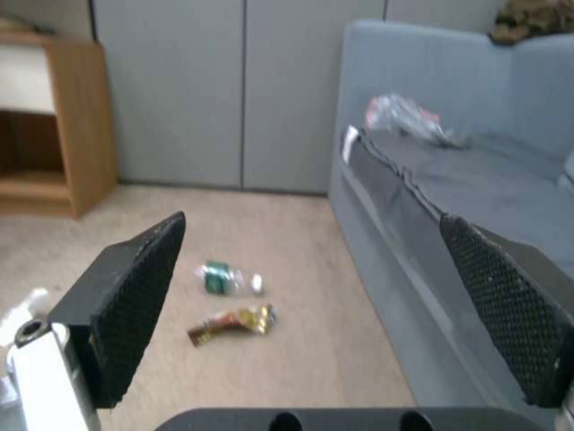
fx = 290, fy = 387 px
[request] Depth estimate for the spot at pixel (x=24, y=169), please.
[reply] 1167 millimeters
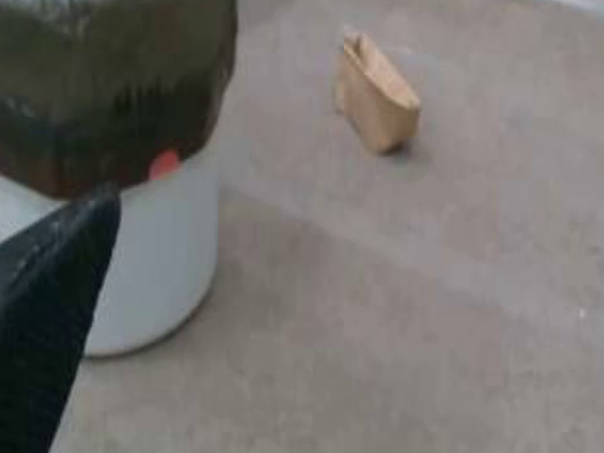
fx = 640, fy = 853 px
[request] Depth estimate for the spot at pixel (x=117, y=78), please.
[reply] 473 millimeters
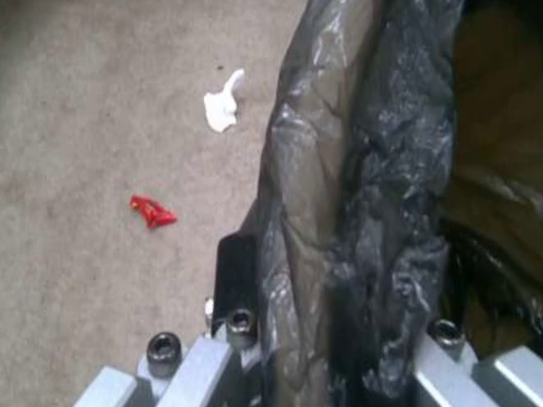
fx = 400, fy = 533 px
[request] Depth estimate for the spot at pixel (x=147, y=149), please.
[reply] 768 millimeters
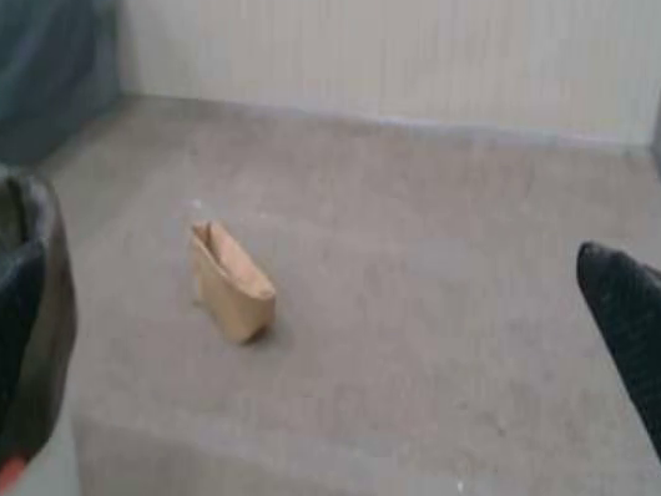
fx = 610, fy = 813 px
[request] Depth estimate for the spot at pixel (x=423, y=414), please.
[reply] 753 millimeters
